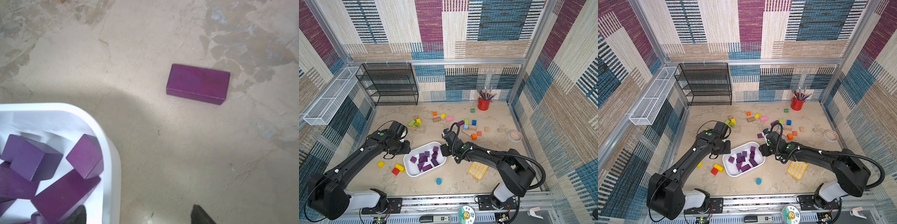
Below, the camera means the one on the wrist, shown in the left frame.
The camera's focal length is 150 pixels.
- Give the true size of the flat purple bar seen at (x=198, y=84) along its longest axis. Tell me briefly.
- Approximately 0.060 metres.
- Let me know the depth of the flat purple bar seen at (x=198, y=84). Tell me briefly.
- I'd estimate 0.157 metres.
